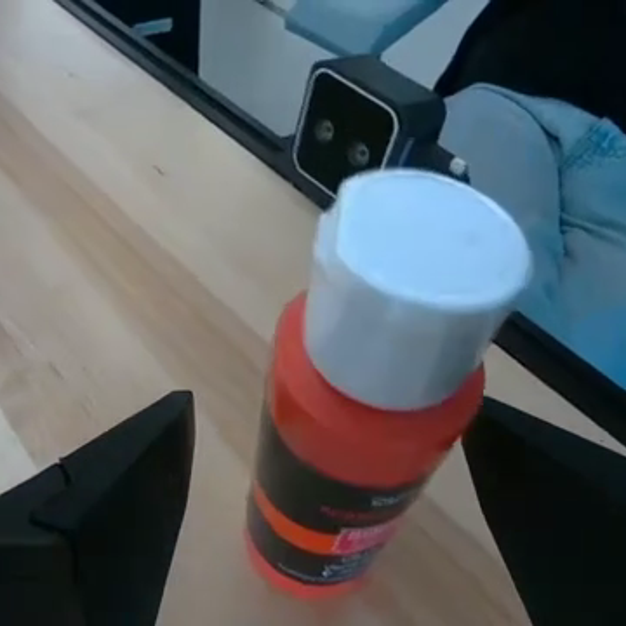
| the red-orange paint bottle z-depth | 6.5 centimeters |
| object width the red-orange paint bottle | 3.1 centimeters |
